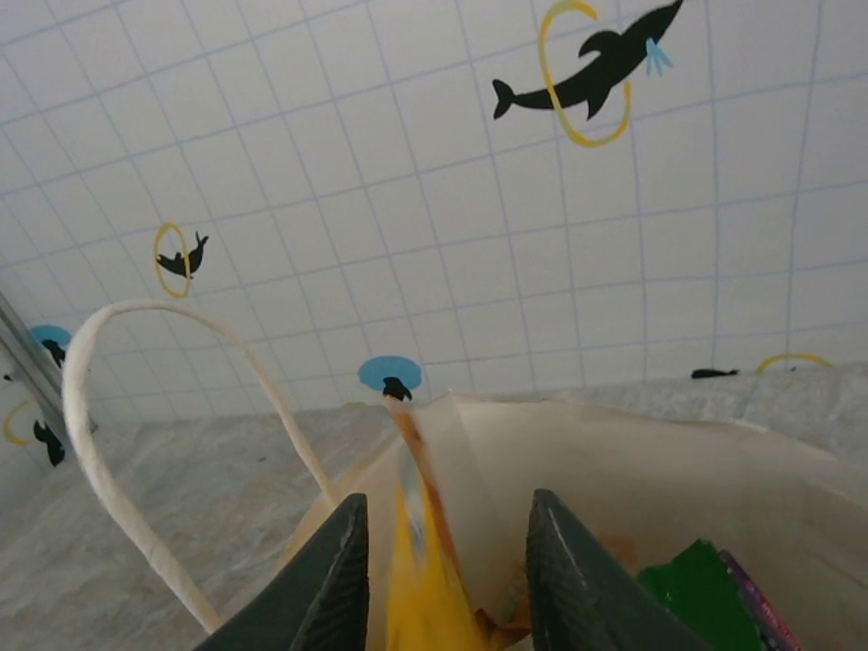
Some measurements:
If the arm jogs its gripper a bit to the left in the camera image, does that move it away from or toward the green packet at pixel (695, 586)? Away from.
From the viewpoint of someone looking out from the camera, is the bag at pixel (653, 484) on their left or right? Right.
